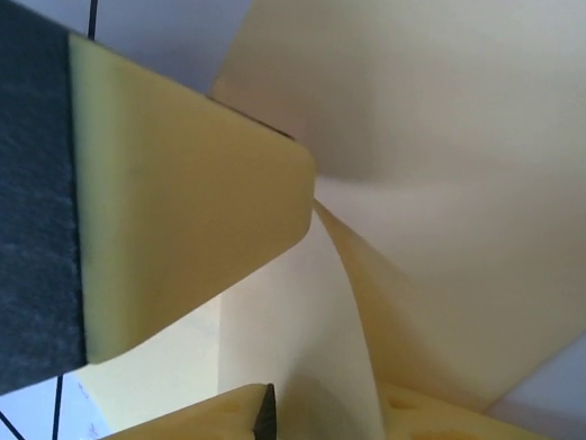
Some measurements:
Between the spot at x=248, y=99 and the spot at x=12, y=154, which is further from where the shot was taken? The spot at x=248, y=99, it's more distant.
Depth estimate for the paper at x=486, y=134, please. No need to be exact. It's roughly 77 mm from the lens.
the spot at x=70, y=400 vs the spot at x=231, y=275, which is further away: Farther: the spot at x=70, y=400
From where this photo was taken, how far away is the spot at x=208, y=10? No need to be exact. I'd say 115 mm.
